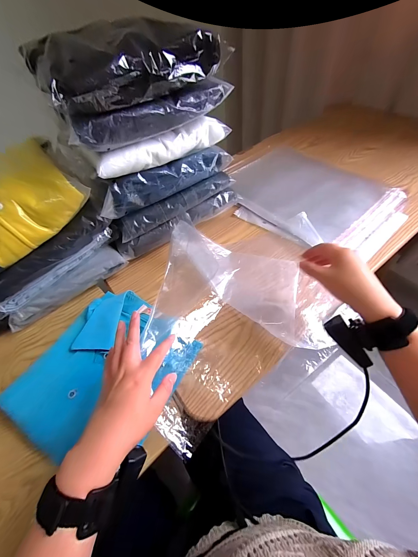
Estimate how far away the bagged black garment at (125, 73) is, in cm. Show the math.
Edges: (37, 83), (219, 36)
Real span ≈ 27.8 cm
Span in pixels = √((219 - 37)² + (83 - 36)²) = 188 px
Focal length ≈ 230 px
Distance = focal length × real span / span in pixels = 230 × 27.8 / 188 = 34.0 cm
